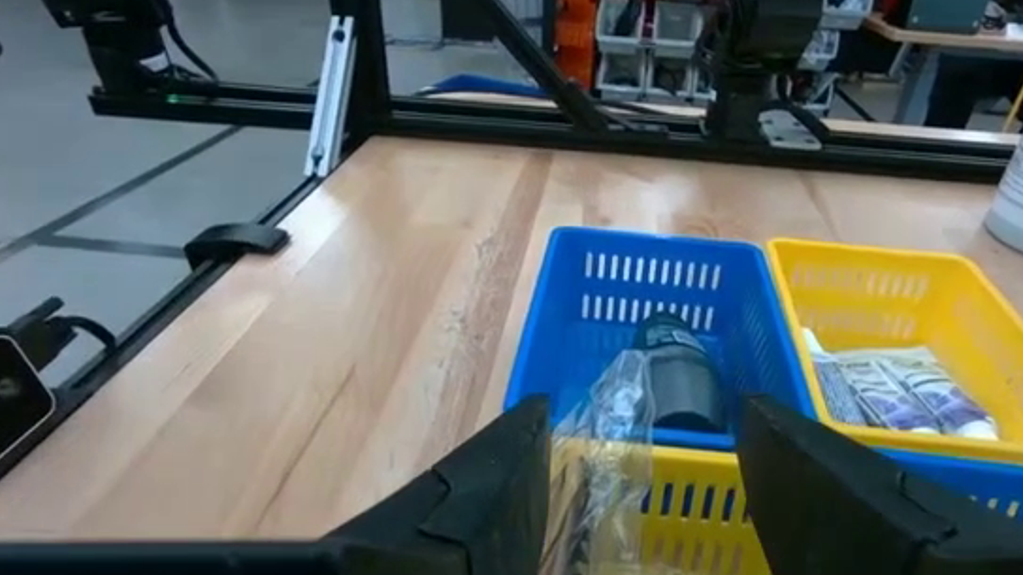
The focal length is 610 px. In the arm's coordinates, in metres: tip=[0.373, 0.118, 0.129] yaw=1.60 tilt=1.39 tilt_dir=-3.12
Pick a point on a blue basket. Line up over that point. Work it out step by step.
Blue basket: at (615, 274)
Where the gripper would land: below the picture
Gap right in the picture: about 0.009 m
Gap up in the picture: about 0.218 m
Picture right, in the arm's axes = (cos(yaw), sin(yaw)) = (cos(1.60), sin(1.60)) = (-0.029, 1.000)
Picture up, in the arm's axes = (-sin(yaw), cos(yaw)) = (-1.000, -0.029)
Move = gap right * picture right + gap up * picture up = 0.009 * (-0.029, 1.000) + 0.218 * (-1.000, -0.029) = (-0.218, 0.003) m
Goal = tip + move = (0.373, 0.118) + (-0.218, 0.003) = (0.155, 0.121) m
Length of the move = sqrt((-0.218)^2 + 0.003^2) = 0.218 m
Lined up to begin with (within 0.02 m)? 0.218 >= 0.02, so no
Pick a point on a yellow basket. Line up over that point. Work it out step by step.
Yellow basket: at (871, 296)
Where the gripper would land: below the picture
Gap right in the picture: about 0.153 m
Gap up in the picture: about 0.213 m
Picture right, in the arm's axes = (cos(yaw), sin(yaw)) = (cos(1.60), sin(1.60)) = (-0.029, 1.000)
Picture up, in the arm's axes = (-sin(yaw), cos(yaw)) = (-1.000, -0.029)
Move = gap right * picture right + gap up * picture up = 0.153 * (-0.029, 1.000) + 0.213 * (-1.000, -0.029) = (-0.217, 0.147) m
Goal = tip + move = (0.373, 0.118) + (-0.217, 0.147) = (0.156, 0.265) m
Length of the move = sqrt((-0.217)^2 + 0.147^2) = 0.262 m
Lined up to begin with (within 0.02 m)? 0.262 >= 0.02, so no
